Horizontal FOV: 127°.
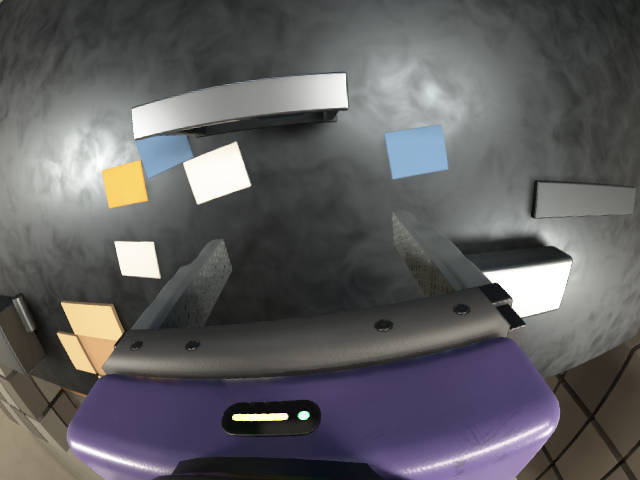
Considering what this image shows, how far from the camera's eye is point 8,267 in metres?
0.400

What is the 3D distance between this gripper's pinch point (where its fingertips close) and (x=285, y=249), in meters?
0.204

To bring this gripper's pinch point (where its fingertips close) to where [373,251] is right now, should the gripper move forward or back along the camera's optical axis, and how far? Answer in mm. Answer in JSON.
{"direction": "forward", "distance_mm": 202}

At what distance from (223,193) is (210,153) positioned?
0.055m

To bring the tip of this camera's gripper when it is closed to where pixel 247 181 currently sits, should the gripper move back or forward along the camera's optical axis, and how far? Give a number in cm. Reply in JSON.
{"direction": "forward", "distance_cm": 16.6}

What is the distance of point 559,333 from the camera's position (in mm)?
457

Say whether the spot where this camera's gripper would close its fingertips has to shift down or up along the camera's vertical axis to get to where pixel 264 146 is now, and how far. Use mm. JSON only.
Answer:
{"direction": "up", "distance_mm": 117}

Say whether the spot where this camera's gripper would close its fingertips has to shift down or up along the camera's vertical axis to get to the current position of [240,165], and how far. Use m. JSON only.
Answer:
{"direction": "up", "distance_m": 0.095}

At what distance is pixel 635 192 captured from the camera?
0.337 metres

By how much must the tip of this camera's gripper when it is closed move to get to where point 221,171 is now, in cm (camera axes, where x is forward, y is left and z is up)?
(16.1, 11.8, 8.9)

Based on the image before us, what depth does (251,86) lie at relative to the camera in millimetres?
189

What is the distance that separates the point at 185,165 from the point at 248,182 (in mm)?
90

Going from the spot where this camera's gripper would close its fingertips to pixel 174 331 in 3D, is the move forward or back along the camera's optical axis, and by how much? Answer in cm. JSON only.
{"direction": "back", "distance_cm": 11.0}

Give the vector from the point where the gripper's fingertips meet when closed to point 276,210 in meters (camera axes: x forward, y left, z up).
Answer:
(0.182, 0.049, 0.039)

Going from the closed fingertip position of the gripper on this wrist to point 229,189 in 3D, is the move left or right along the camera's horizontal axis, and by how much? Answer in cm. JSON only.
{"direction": "left", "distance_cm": 10.9}

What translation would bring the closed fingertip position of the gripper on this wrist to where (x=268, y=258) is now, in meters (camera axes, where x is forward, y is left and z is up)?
(0.204, 0.063, -0.024)

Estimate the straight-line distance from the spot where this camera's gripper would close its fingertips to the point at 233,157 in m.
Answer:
0.213

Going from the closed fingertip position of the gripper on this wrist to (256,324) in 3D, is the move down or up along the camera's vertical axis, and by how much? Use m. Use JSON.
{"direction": "down", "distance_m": 0.022}

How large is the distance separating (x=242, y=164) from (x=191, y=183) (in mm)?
76

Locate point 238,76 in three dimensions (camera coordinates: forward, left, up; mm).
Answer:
(309, 101, 202)
